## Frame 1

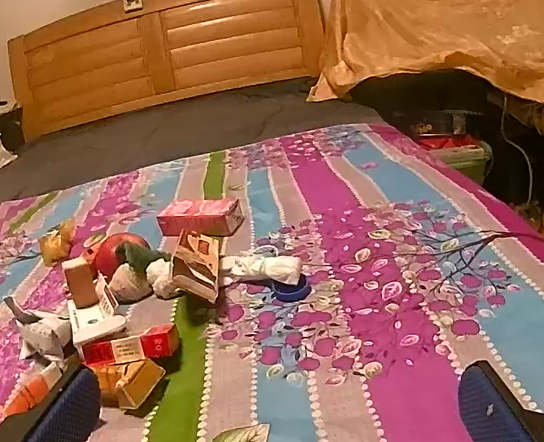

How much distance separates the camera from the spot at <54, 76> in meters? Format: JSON {"value_m": 1.91}
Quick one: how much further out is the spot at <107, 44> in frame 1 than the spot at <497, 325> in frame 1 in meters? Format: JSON {"value_m": 1.52}
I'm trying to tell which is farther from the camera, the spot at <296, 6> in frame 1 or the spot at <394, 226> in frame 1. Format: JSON {"value": "spot at <296, 6> in frame 1"}
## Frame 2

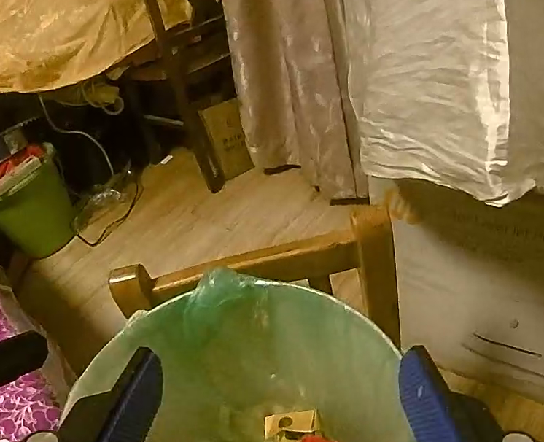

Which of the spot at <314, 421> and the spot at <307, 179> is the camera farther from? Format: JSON {"value": "spot at <307, 179>"}
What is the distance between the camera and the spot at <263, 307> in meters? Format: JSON {"value_m": 0.35}
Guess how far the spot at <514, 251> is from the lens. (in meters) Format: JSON {"value_m": 0.55}
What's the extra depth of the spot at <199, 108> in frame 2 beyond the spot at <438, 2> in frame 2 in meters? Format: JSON {"value_m": 1.12}
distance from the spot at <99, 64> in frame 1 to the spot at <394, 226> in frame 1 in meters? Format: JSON {"value_m": 1.81}
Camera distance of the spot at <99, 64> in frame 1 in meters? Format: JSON {"value_m": 1.91}
